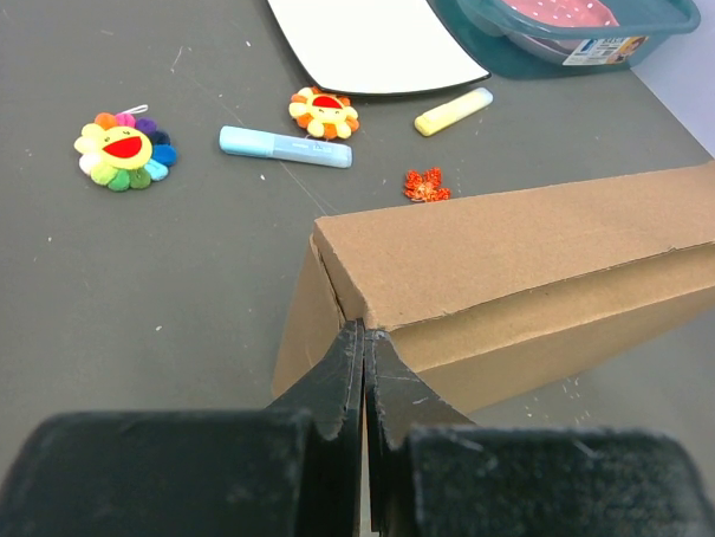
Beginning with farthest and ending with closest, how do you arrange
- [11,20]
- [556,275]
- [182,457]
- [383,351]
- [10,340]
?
[11,20] > [10,340] > [556,275] > [383,351] > [182,457]

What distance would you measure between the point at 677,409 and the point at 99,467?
0.47m

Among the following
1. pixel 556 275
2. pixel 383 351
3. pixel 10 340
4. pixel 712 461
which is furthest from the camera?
pixel 712 461

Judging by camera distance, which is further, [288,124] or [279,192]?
[288,124]

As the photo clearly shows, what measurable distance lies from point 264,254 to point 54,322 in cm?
14.9

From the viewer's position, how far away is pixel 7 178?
35.0 centimetres

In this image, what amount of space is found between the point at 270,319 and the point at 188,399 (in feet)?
0.26

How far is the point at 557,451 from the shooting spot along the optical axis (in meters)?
0.03

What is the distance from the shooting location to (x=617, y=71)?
65.9 centimetres

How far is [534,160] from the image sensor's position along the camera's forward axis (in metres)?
0.51

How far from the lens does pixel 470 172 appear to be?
18.67 inches

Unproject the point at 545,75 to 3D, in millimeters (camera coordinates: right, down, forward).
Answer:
(246, -253, 602)

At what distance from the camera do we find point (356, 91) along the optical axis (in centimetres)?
46.7

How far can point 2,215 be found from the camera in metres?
0.33

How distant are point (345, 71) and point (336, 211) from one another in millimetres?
175

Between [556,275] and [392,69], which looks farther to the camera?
[392,69]

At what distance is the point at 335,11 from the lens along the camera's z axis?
54.0cm

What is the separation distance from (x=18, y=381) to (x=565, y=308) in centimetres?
31.2

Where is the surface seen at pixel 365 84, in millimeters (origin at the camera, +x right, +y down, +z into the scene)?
(9, -191, 481)

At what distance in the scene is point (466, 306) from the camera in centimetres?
14.2

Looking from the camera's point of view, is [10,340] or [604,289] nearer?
[604,289]

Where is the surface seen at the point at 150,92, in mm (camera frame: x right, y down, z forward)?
(-192, -163, 428)

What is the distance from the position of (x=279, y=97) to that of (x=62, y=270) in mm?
257
